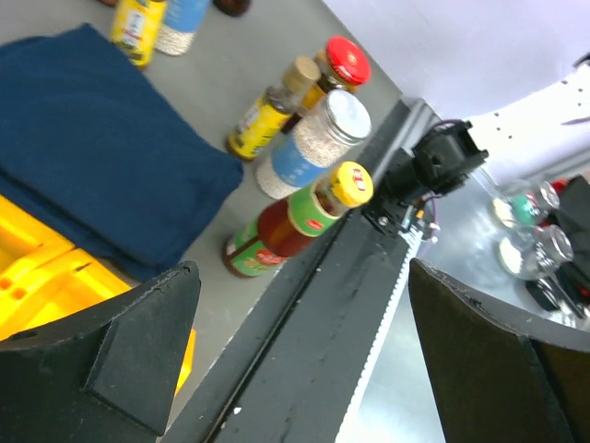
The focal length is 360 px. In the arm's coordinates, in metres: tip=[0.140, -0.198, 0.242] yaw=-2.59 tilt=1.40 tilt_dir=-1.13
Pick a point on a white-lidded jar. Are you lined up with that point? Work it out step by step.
White-lidded jar: pixel (336, 125)
Going straight down, the gripper lands at: (165, 346)
Offset right in the image ≈ 0.092 m
Offset up in the image ≈ 0.193 m
Image right, in the arm's axes = (cos(yaw), sin(yaw)) = (cos(-2.59), sin(-2.59)) = (-0.852, -0.524)
Image up, in the arm's axes = (-sin(yaw), cos(yaw)) = (0.524, -0.852)
Move = offset right × image right + offset up × image up = 0.092 × (-0.852, -0.524) + 0.193 × (0.524, -0.852) = (0.023, -0.213) m
New position = tip + move = (0.140, -0.198) + (0.023, -0.213) = (0.163, -0.411) m
Length of the move = √(0.023² + (-0.213)²) = 0.214 m
Lined up (within 0.02 m)? 0.214 ≥ 0.02, so no
